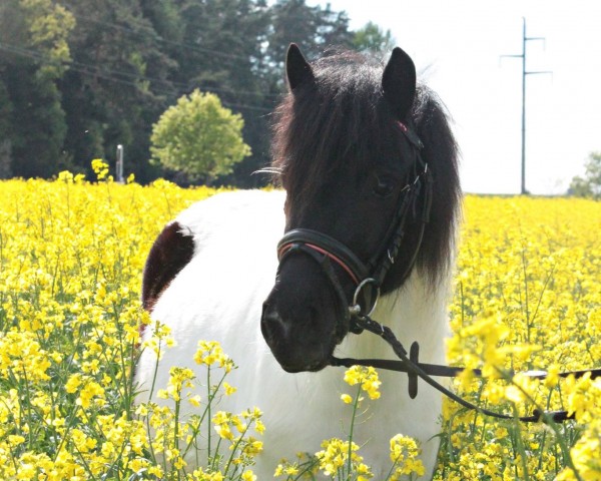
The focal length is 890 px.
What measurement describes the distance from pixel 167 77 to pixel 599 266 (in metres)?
59.0

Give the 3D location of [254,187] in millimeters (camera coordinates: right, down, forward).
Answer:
(-292, -337, 5723)

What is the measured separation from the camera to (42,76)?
4831 centimetres

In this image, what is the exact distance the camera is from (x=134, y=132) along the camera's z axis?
5703cm

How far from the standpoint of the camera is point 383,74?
288 cm

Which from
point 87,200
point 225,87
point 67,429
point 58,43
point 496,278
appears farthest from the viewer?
point 225,87

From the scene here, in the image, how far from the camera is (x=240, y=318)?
3418 millimetres

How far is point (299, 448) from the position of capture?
9.38 feet

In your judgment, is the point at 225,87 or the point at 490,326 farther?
the point at 225,87

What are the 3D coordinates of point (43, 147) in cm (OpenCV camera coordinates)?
(-1373, -495, 4775)

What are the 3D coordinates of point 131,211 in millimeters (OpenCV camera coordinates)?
(-1662, -281, 8797)

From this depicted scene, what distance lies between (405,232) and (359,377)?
59cm

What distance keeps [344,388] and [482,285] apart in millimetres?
3045

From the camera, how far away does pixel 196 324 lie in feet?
12.3

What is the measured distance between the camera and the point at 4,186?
18.2m

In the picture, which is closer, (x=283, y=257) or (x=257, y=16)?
(x=283, y=257)

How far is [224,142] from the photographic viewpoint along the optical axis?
51.8 metres

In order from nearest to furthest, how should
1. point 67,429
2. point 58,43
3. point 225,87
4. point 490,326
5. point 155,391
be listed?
point 490,326, point 67,429, point 155,391, point 58,43, point 225,87

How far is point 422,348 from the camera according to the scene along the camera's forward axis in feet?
9.88

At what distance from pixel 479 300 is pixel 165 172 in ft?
185

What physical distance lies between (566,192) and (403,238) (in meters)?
63.8

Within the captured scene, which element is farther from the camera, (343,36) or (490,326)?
(343,36)

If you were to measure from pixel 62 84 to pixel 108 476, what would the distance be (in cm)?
5455
